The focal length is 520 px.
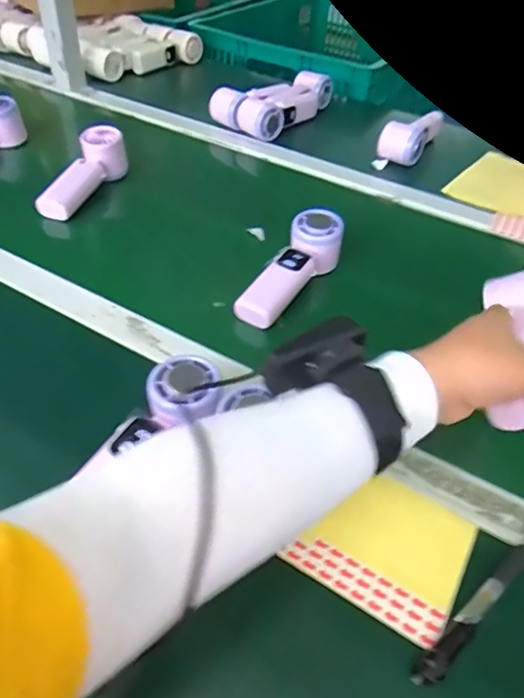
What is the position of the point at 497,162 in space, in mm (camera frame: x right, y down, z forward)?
(389, -309, 861)

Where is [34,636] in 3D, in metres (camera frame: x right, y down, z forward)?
(-0.076, 0.096, 0.174)

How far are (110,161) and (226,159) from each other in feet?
0.827

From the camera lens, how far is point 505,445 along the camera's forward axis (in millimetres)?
843

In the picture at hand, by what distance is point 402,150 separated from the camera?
80.1 centimetres

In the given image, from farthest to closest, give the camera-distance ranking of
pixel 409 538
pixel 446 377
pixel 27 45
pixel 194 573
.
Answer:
pixel 27 45 > pixel 409 538 > pixel 446 377 > pixel 194 573

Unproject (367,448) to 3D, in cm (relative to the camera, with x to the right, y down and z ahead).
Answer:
(5.9, 5.6, 29.3)

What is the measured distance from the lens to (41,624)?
177mm

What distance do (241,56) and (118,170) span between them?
595 mm

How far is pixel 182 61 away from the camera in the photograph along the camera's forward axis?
1106mm

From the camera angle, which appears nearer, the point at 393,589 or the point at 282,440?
the point at 282,440

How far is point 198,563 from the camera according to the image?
0.811 feet

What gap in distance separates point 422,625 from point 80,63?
103.1cm

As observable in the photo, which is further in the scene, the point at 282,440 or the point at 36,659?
the point at 282,440

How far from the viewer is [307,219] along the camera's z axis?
58.4cm

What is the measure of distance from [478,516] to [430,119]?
0.709 meters

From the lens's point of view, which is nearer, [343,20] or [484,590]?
[484,590]

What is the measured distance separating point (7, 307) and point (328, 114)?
694mm

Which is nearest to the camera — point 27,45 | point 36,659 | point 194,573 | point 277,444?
point 36,659

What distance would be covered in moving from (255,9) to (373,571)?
1.409 m

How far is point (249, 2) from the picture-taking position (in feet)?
4.349

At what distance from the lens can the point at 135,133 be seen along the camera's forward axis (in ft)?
3.534

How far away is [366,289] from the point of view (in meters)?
0.639
